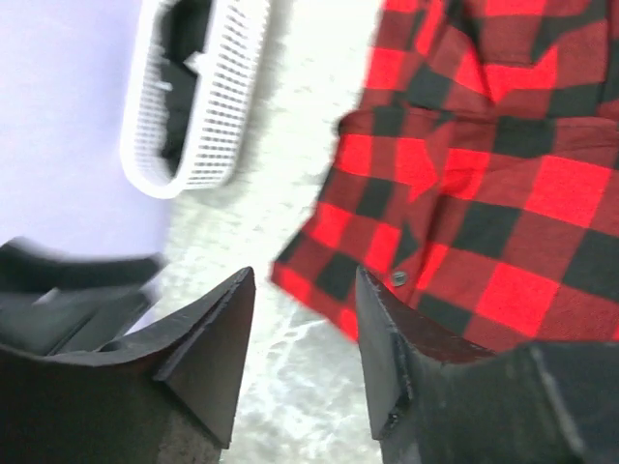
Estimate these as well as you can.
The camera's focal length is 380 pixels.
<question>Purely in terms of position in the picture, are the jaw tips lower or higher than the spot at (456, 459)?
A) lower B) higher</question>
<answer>B</answer>
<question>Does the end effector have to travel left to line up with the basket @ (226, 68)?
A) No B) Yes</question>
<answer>B</answer>
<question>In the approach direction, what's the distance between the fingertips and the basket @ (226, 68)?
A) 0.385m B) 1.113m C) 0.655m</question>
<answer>A</answer>
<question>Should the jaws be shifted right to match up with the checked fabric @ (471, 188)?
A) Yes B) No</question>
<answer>A</answer>
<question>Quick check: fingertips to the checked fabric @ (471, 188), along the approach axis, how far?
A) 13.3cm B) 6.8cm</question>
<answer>A</answer>
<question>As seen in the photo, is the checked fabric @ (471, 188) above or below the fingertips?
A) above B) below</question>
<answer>A</answer>
